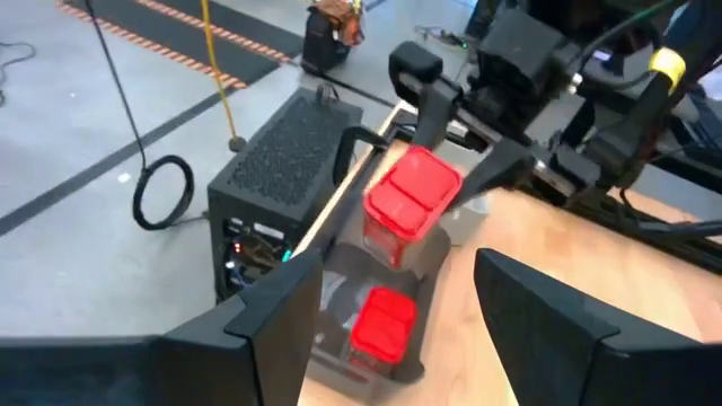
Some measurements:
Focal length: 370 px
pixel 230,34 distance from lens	276.6 cm
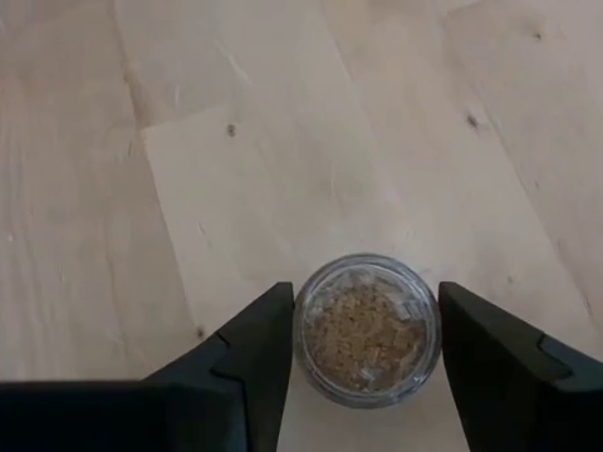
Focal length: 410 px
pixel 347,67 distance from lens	17.5 cm
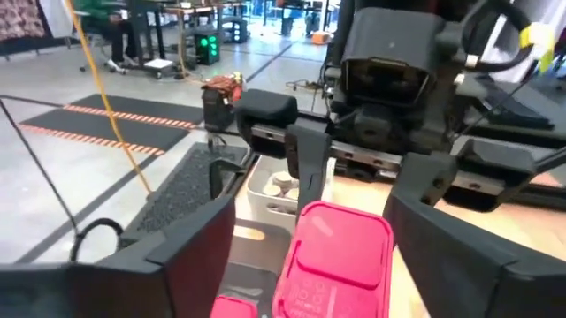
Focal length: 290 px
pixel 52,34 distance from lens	475.7 cm
